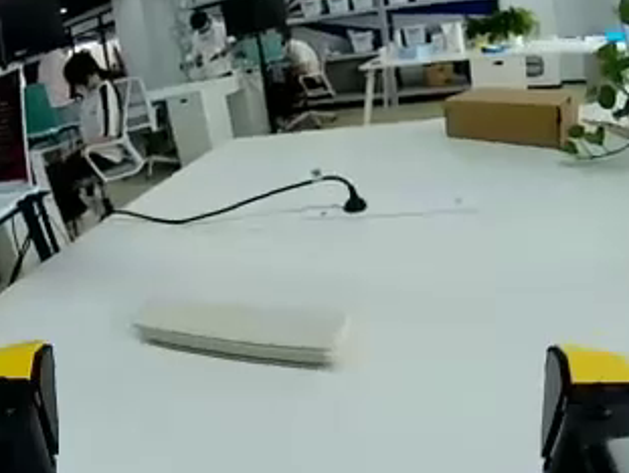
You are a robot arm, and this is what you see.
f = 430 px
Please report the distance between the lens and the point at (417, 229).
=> about 60.8cm
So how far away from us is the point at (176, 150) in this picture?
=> about 394.5cm
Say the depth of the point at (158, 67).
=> about 550.1cm
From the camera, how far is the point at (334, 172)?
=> about 90.3cm
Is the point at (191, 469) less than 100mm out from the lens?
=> no
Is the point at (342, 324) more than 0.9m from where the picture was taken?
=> no
